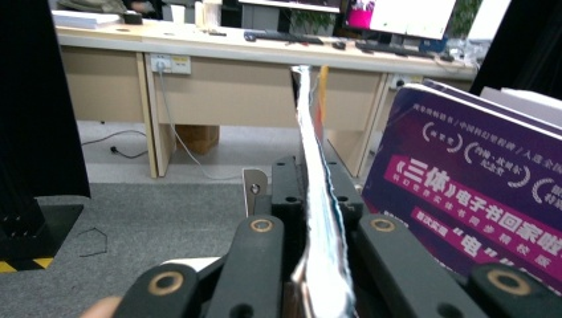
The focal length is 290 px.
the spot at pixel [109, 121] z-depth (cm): 138.8
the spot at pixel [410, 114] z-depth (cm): 21.7
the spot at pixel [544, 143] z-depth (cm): 14.8
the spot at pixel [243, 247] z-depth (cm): 6.5
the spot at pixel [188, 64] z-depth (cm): 129.6
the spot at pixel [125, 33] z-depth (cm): 120.7
